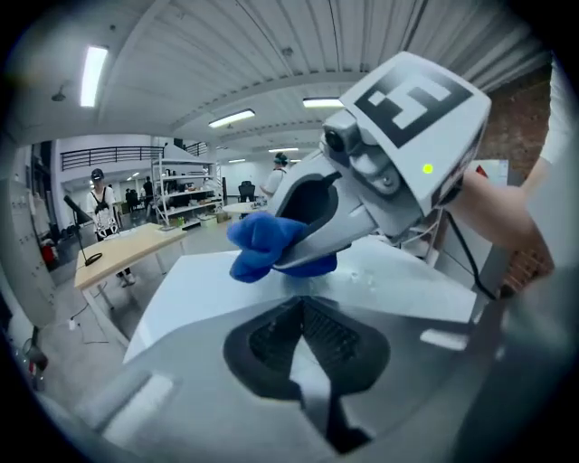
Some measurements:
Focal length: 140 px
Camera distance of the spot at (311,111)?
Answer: 251.6 centimetres.
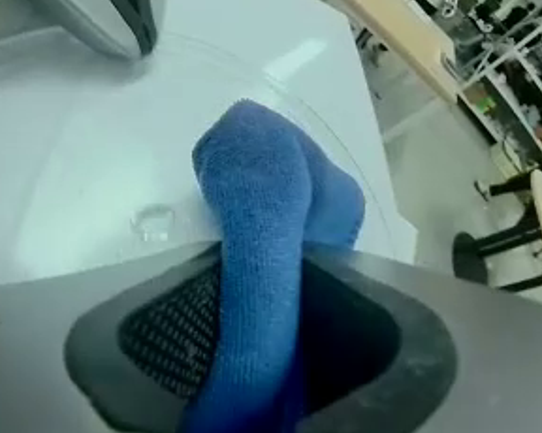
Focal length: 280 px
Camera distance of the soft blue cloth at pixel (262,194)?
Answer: 9.3 centimetres.
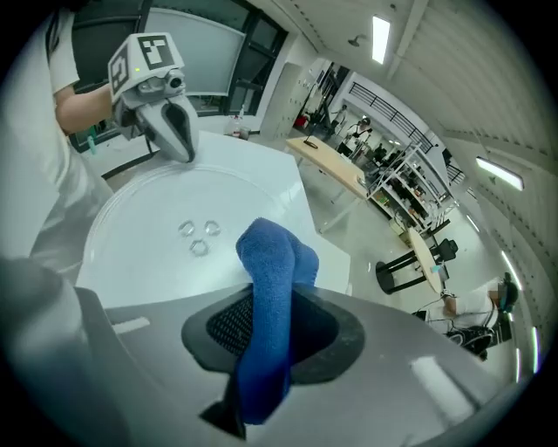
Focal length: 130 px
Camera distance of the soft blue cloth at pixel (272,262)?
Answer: 8.5 centimetres.
